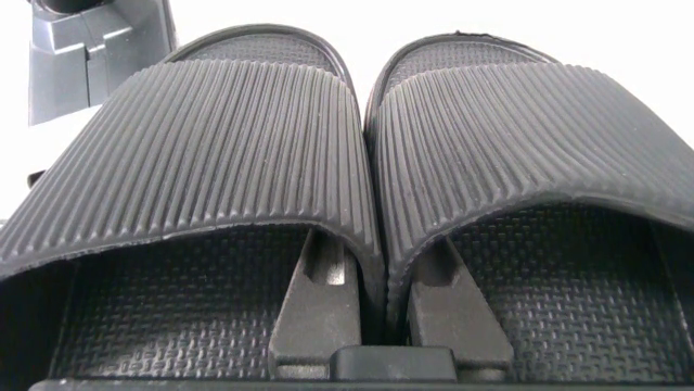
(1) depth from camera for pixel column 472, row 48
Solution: About 6.4 inches from the camera.
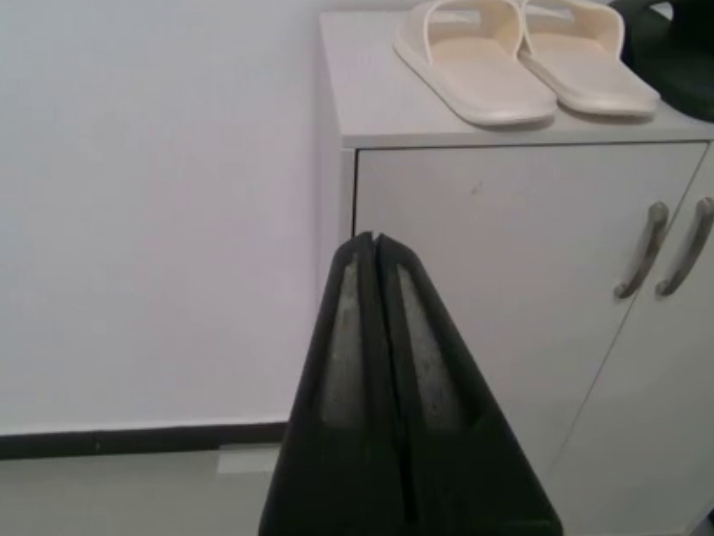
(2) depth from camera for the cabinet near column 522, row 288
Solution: About 19.6 inches from the camera.
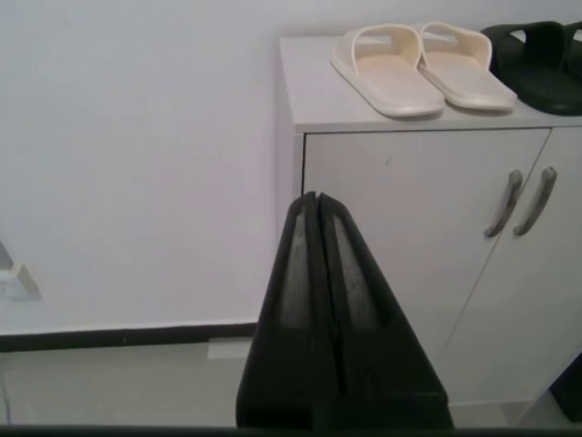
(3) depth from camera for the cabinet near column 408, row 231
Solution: About 19.2 inches from the camera.
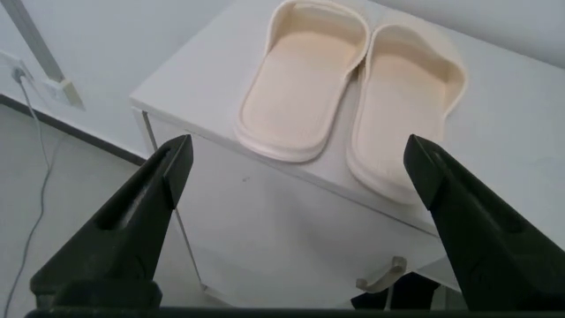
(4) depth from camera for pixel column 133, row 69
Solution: About 25.9 inches from the camera.
